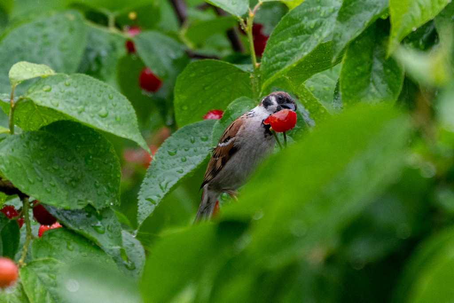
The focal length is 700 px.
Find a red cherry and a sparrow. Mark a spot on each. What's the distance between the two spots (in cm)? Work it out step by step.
Red cherry: at (282, 120), depth ≈ 45.4 cm
Sparrow: at (240, 152), depth ≈ 61.3 cm
Gap in the image plane ≈ 3.2 cm
Depth gap = 61.3 − 45.4 = 15.9 cm
Total distance = √(gap in the image plane² + depth gap²) = √(3.2² + 15.9²) = 16.2 cm
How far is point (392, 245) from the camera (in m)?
0.31
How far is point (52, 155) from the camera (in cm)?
49.9
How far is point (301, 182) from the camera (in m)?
0.29
